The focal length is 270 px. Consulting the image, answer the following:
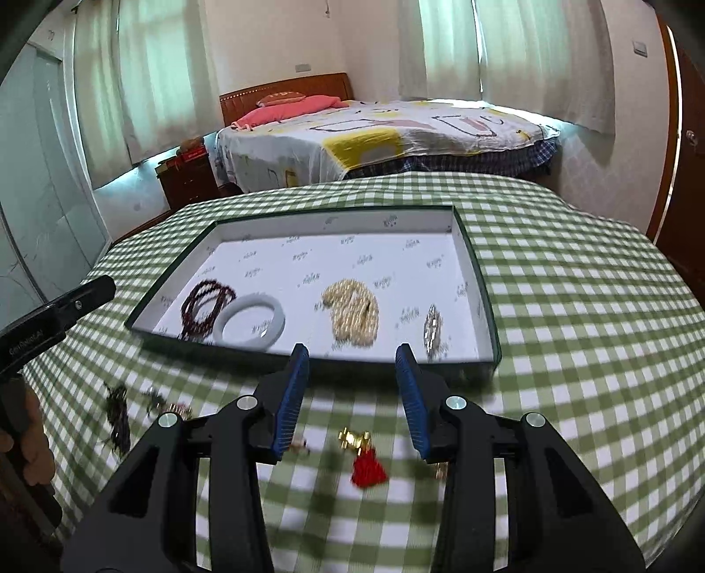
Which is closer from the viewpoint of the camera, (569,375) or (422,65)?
(569,375)

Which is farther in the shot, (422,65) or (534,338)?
(422,65)

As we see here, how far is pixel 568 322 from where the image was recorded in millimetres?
187

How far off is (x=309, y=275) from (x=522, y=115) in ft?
5.622

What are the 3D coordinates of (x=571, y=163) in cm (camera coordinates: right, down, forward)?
(128.0, -70.7, 108.6)

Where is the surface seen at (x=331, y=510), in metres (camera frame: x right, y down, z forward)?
(-0.012, 0.128, 0.114)

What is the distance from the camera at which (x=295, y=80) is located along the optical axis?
208.5 centimetres

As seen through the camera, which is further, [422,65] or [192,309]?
[422,65]

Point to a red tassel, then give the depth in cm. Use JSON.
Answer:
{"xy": [368, 471], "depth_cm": 12.6}

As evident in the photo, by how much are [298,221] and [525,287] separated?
27.7cm

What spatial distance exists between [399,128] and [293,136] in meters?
0.297

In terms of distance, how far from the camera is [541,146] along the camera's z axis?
1.011 metres

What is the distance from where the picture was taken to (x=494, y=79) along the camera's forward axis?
45.05 inches

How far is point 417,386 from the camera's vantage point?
0.290 ft

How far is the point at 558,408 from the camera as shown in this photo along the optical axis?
0.134m

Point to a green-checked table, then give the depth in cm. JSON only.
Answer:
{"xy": [551, 286], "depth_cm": 22.4}

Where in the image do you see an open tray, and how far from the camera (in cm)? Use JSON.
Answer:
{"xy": [308, 213], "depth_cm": 33.2}

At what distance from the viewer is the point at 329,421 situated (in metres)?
0.162

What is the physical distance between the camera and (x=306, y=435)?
0.154m

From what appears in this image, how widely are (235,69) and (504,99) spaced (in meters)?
2.277

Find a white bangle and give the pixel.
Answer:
(252, 327)

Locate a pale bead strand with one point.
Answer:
(352, 315)
